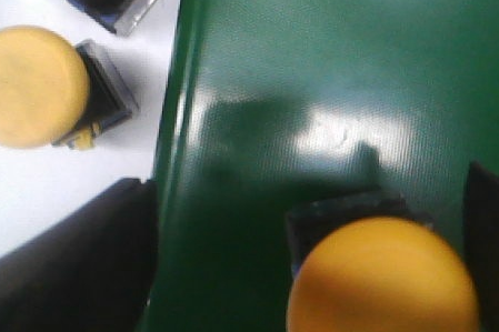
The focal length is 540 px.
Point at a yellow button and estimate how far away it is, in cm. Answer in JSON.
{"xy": [382, 299], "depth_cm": 10.0}
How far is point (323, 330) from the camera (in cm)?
10.2
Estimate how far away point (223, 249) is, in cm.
17.9
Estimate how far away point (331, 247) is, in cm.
10.5
